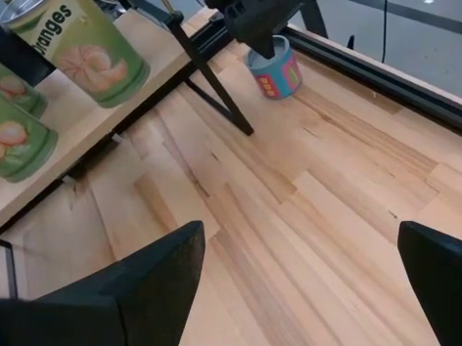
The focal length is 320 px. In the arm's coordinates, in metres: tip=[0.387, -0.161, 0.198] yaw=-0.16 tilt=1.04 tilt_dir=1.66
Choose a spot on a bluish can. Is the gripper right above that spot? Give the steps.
Bluish can: at (275, 72)
Where the gripper would land: (382, 334)
Offset right in the image ~ -0.072 m
Offset up in the image ~ 0.309 m
Image right, in the arm's axes = (cos(yaw), sin(yaw)) = (cos(-0.16), sin(-0.16)) = (0.987, -0.159)
Image up, in the arm's axes = (-sin(yaw), cos(yaw)) = (0.159, 0.987)
Move = offset right * image right + offset up * image up = -0.072 * (0.987, -0.159) + 0.309 * (0.159, 0.987) = (-0.022, 0.316) m
Target = tip + move = (0.387, -0.161) + (-0.022, 0.316) = (0.365, 0.155) m
Distance to move = sqrt((-0.022)**2 + 0.316**2) = 0.317 m
Lined up (within 0.02 m)? 0.317 >= 0.02, so no
